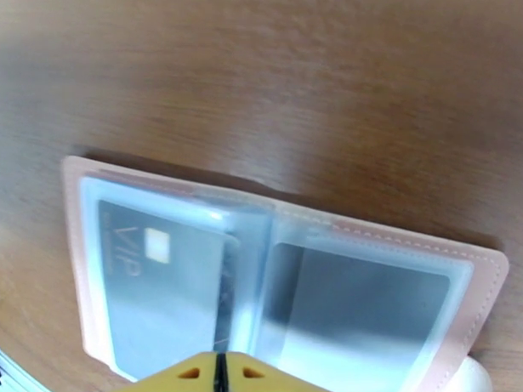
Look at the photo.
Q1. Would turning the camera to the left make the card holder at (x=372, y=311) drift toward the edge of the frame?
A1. Yes

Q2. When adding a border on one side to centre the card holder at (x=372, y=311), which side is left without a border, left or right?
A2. Left

